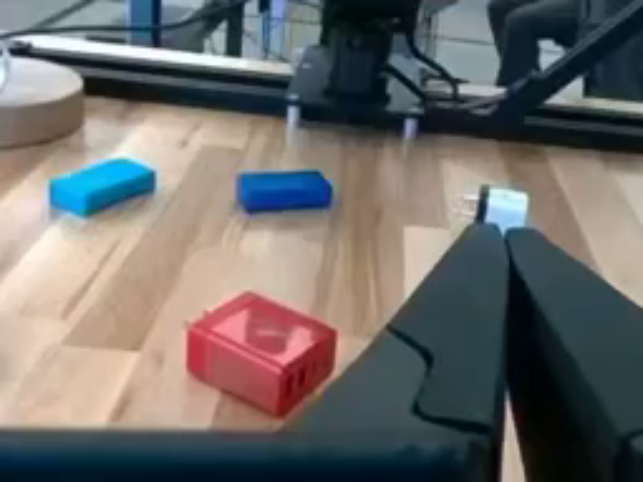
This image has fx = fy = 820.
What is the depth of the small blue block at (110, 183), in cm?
45.6
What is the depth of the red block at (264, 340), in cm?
35.6
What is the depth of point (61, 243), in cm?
43.1
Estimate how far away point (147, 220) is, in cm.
46.1
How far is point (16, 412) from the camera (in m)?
0.315
